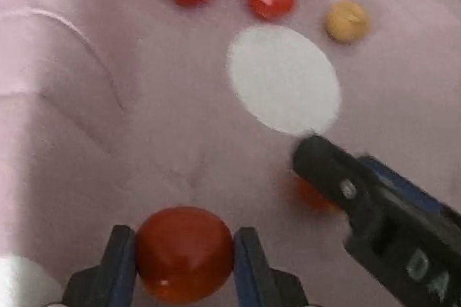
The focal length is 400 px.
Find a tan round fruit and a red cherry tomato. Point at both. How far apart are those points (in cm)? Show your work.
Tan round fruit: at (348, 21), depth ≈ 22.1 cm
Red cherry tomato: at (183, 264), depth ≈ 11.0 cm
Offset in the image plane ≈ 14.2 cm
Depth offset = 22.1 − 11.0 = 11.1 cm
Straight-line distance = √(offset in the image plane² + depth offset²) = √(14.2² + 11.1²) = 18.0 cm
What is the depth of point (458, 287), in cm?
6.9
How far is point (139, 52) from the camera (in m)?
0.181
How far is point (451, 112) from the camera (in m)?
0.228
